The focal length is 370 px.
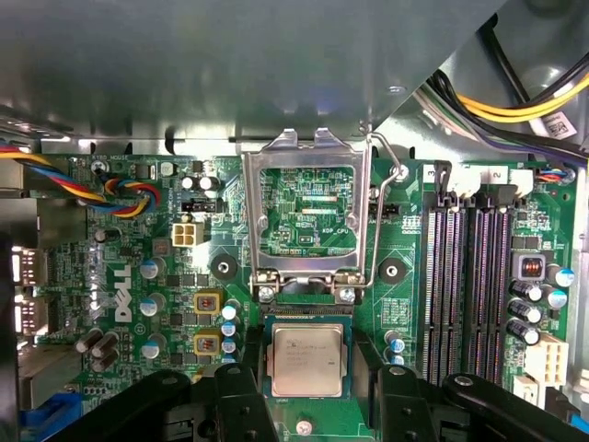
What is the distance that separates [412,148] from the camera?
0.542 ft

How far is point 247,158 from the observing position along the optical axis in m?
0.142

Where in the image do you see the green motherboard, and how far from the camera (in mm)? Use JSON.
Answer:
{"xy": [120, 368], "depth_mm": 168}

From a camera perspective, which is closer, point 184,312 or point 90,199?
point 90,199

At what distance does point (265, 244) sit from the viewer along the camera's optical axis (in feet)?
0.533

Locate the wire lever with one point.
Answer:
[376, 228]

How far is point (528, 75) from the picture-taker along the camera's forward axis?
165 mm

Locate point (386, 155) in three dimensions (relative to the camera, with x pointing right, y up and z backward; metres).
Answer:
(0.042, 0.033, -0.164)

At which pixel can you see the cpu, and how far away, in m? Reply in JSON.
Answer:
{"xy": [308, 359], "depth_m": 0.153}

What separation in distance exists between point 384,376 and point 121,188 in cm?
12.9

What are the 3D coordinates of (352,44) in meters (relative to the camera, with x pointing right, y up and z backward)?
(0.011, 0.033, -0.066)

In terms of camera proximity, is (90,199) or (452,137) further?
(452,137)

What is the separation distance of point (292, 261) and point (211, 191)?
4.7cm

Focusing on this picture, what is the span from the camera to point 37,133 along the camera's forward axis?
0.510 ft

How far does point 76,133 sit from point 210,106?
8.1cm

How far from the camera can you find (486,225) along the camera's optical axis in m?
0.155

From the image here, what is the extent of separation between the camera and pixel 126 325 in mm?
166

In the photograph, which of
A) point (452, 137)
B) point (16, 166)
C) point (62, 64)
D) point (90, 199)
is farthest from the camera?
point (452, 137)

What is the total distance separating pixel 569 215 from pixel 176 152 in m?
0.177

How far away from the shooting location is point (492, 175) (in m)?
0.157
